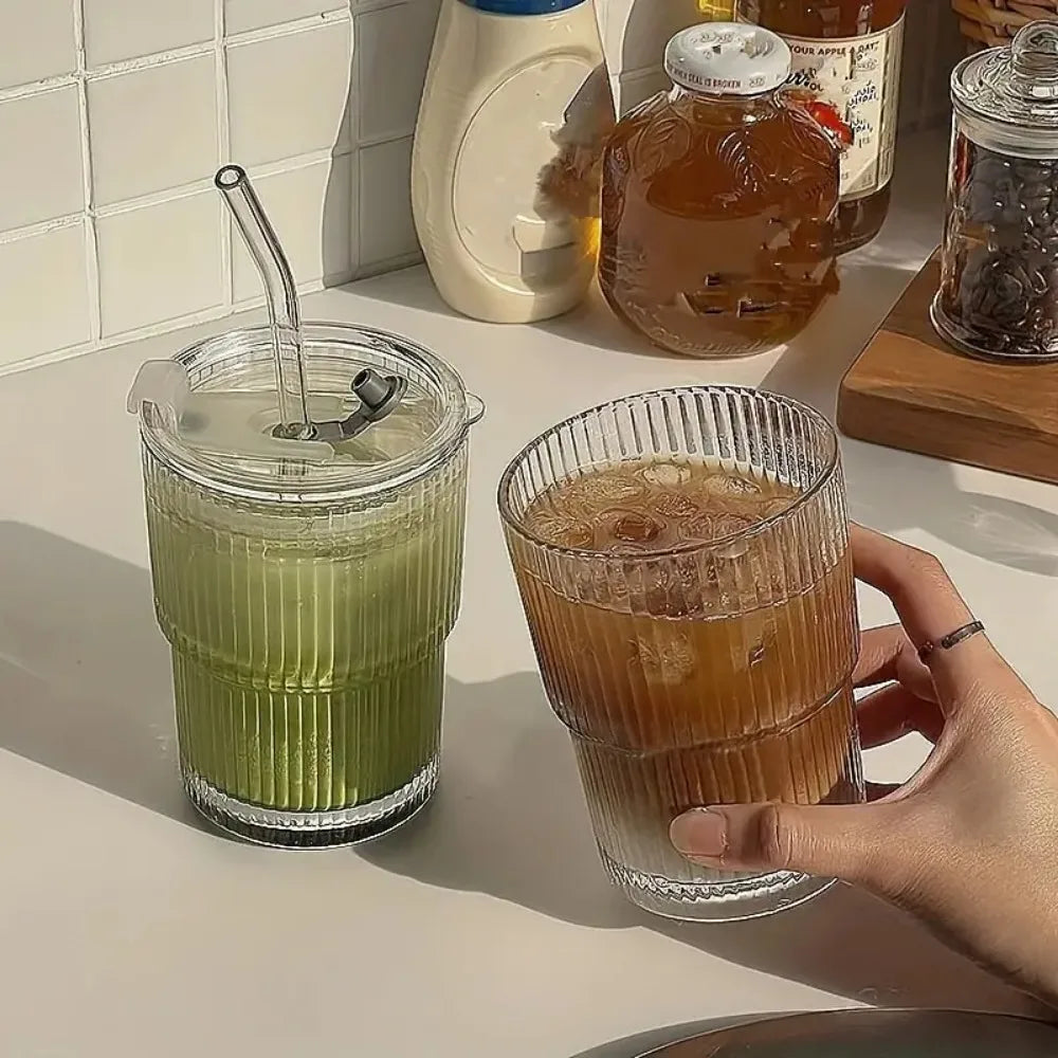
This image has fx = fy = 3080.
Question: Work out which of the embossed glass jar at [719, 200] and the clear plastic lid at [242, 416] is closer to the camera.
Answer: The clear plastic lid is closer.

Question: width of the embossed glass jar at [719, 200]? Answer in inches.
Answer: About 3.3 inches across.

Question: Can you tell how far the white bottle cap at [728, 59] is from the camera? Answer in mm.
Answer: The camera is 1085 millimetres from the white bottle cap at [728, 59].

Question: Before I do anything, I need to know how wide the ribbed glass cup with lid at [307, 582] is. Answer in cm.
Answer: It's about 8.4 centimetres across.

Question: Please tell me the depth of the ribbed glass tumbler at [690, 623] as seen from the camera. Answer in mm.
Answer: Maybe 794 millimetres.

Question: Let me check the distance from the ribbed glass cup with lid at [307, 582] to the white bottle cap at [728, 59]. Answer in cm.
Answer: 34.0 centimetres

